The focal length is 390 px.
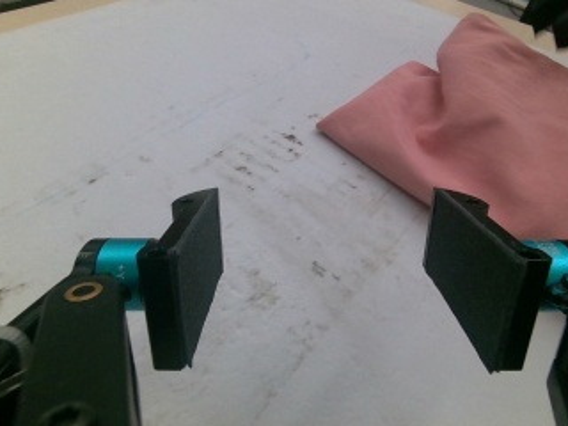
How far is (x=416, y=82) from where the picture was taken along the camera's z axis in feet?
0.877

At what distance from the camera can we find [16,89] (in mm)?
276

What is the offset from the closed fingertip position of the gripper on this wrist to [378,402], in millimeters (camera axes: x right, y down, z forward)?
(27, 69, 41)

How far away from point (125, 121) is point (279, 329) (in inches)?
7.00

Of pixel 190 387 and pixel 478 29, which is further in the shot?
pixel 478 29

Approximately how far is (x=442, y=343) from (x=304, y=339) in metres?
0.063

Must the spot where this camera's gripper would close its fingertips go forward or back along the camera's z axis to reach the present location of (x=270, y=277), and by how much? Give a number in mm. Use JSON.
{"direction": "forward", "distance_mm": 75}

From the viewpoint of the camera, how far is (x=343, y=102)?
0.298 meters

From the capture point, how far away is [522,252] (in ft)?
0.246

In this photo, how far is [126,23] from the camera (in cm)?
35.5

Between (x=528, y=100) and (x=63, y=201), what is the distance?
278 millimetres

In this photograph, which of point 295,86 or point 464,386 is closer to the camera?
point 464,386

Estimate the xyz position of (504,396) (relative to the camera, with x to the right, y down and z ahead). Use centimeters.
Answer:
(9.3, 7.7, 15.9)

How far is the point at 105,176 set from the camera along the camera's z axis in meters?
0.225

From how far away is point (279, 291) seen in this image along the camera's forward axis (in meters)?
0.184

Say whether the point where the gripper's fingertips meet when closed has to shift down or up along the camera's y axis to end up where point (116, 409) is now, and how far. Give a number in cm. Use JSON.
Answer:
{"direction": "down", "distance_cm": 1.7}

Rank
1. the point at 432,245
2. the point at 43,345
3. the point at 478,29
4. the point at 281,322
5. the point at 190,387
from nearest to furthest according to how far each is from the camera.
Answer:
the point at 43,345, the point at 432,245, the point at 190,387, the point at 281,322, the point at 478,29

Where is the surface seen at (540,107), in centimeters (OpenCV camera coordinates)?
(15.5, -6.4, 22.8)

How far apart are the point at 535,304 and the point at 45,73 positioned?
338 millimetres

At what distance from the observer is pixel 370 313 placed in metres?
0.180

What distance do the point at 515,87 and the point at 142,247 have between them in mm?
250

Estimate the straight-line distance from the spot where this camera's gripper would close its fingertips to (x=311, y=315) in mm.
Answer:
76

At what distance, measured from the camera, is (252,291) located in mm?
183

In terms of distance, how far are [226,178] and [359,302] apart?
0.350 feet

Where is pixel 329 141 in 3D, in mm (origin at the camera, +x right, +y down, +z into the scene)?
(31, -49, 264)

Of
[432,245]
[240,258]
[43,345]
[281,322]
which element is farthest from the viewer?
[240,258]

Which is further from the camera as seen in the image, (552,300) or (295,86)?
(295,86)
